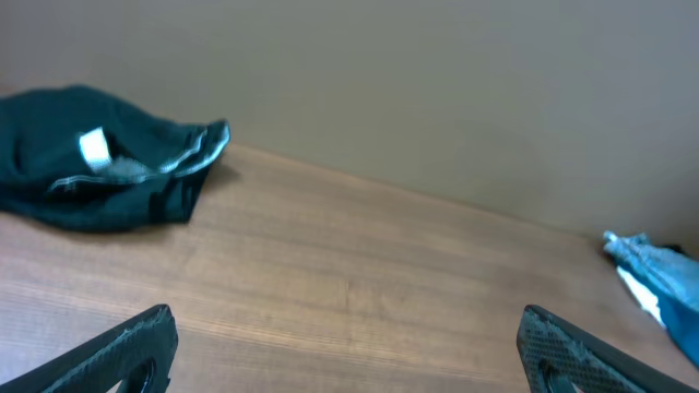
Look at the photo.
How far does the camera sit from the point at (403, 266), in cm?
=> 44.3 cm
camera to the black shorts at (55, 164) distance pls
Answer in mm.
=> 312 mm
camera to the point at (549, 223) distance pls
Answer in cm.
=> 71.4 cm
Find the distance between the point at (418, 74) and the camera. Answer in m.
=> 0.554 m
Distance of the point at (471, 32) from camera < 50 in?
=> Yes
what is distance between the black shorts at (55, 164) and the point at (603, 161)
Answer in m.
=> 0.802 m
